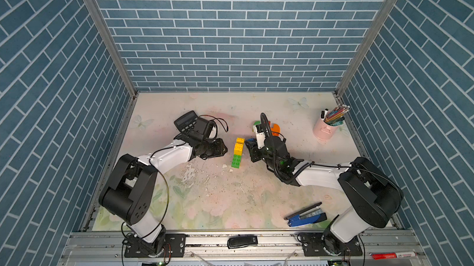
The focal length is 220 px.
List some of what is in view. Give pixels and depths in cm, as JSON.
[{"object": "black usb dongle", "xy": [239, 241], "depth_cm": 73.3}, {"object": "pink pencil cup", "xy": [324, 131], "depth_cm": 98.3}, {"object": "coloured pencils bundle", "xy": [334, 117], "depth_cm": 97.0}, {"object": "black desk calculator", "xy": [180, 124], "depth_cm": 105.8}, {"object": "blue black stapler", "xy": [306, 216], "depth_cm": 80.1}]
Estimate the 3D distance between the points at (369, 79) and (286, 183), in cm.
69.2
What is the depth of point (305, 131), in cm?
106.4
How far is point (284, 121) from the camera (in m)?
1.110
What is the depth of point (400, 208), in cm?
84.3
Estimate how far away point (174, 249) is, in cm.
74.1
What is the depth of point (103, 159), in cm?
99.1
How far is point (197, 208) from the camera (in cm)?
83.6
